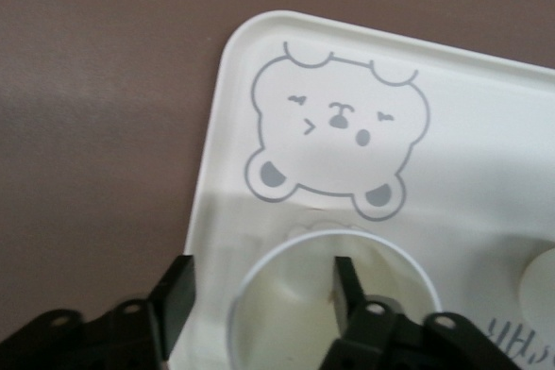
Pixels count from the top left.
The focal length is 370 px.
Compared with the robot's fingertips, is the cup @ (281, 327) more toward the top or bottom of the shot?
Bottom.

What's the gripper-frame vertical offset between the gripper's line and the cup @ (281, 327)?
Down: 3.0 centimetres.

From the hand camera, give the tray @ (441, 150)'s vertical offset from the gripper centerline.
Up: 5.6 centimetres.

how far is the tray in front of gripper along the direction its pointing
Approx. 5.3 centimetres.

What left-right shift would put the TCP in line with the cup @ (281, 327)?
Right: 0.8 centimetres.

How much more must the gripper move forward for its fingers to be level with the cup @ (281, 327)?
Approx. 1.6 centimetres.

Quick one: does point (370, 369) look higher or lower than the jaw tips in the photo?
Lower.

